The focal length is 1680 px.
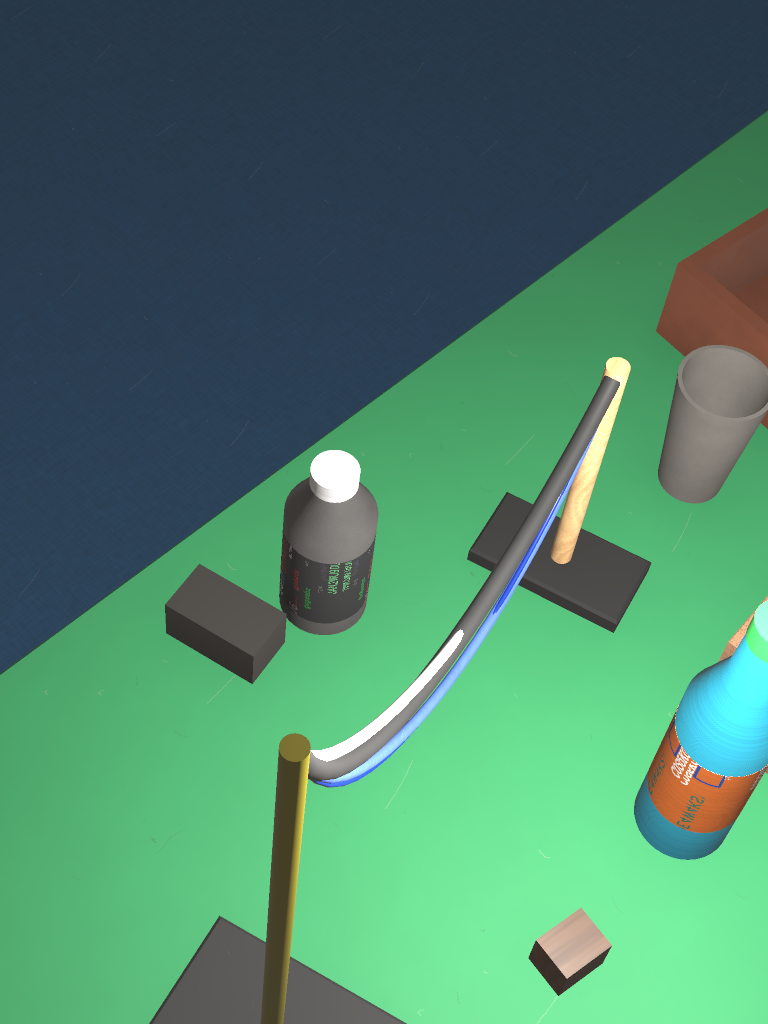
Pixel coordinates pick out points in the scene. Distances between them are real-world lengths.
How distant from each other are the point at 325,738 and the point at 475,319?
3.662 feet

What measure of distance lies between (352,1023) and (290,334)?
1229 mm

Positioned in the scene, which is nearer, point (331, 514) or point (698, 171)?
point (331, 514)

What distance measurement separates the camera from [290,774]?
652mm

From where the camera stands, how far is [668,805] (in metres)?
0.991

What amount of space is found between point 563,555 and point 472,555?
6.2 cm

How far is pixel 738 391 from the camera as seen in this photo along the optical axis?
1153mm

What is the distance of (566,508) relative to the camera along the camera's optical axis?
1.086 meters

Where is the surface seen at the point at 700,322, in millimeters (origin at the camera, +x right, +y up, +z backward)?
(233, 139, -1233)

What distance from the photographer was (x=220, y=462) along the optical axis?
1937 mm

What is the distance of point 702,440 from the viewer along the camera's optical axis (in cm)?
112.2

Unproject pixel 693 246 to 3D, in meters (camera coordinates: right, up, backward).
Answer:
(0.247, 0.212, -1.337)

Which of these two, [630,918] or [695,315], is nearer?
[630,918]

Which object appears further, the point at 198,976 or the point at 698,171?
the point at 698,171

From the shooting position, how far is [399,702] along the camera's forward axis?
0.815 meters

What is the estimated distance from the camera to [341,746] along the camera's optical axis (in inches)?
28.69

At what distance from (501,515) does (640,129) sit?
1.317 meters
